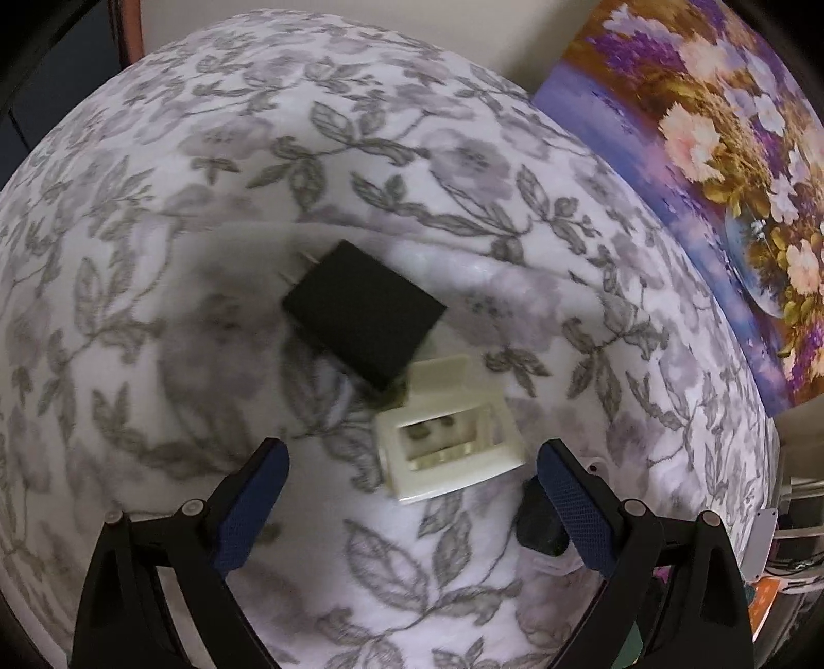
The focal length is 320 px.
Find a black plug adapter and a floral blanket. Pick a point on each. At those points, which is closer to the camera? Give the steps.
Black plug adapter: at (350, 303), depth ≈ 11.1 cm
Floral blanket: at (267, 138), depth ≈ 15.3 cm
Compare the depths: 11.1 < 15.3
Answer: black plug adapter
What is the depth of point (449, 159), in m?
0.178
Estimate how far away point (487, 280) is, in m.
0.148
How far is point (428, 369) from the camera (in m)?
0.108
